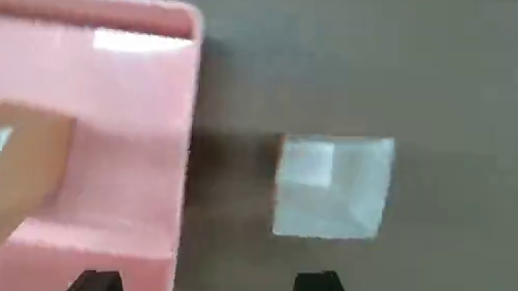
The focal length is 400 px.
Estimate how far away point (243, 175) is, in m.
0.38
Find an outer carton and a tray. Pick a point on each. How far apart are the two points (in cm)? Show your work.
Outer carton: at (331, 187), depth ≈ 27.0 cm
Tray: at (140, 78), depth ≈ 36.7 cm
Offset across the image ≈ 17.8 cm
Depth offset = 36.7 - 27.0 = 9.7 cm
Straight-line distance = √(offset across the image² + depth offset²) = √(17.8² + 9.7²) = 20.3 cm
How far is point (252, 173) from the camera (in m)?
0.38
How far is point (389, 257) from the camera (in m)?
0.39
